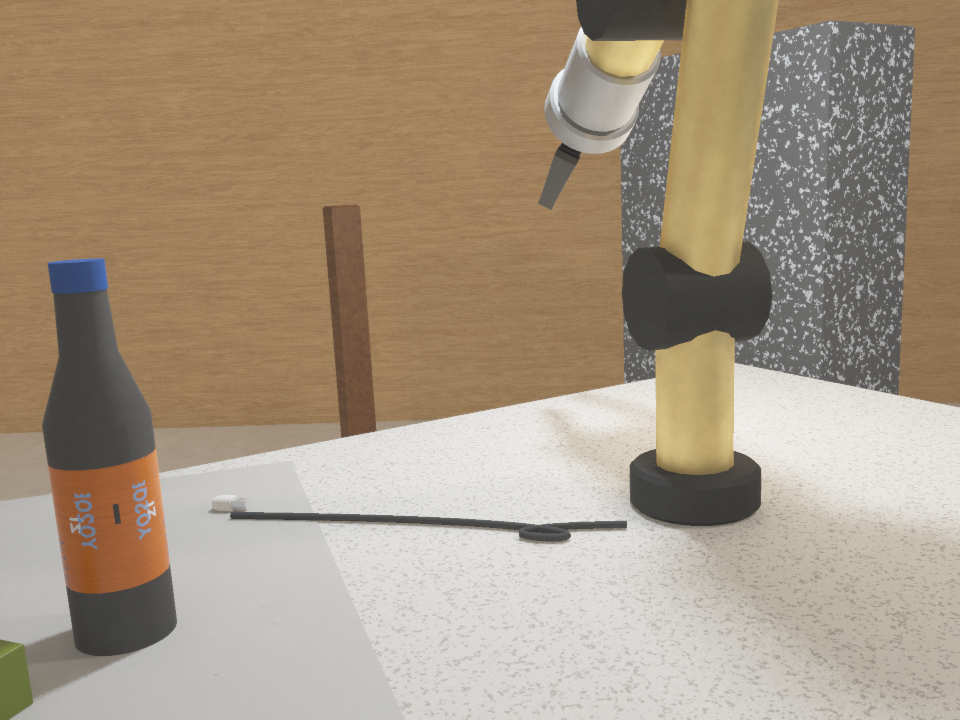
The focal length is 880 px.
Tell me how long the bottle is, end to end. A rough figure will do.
Around 23 centimeters.

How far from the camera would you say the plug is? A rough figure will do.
Around 75 centimeters.

